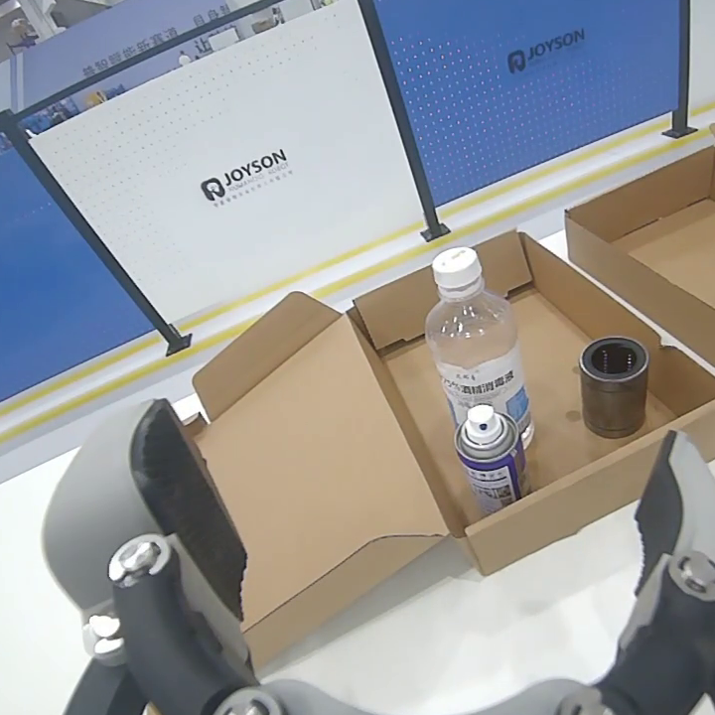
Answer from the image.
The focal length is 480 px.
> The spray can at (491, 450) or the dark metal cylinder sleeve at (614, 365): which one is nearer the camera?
The nearer one is the spray can.
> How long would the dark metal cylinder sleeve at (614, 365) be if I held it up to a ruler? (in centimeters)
8.1cm or so.
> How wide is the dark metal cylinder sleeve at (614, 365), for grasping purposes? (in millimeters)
About 47mm, judging by the image.
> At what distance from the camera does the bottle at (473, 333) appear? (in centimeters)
31.8cm or so.
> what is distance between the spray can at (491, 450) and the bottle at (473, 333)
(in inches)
It comes to 3.1in.
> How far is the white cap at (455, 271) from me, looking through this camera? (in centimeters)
Roughly 29.8cm.
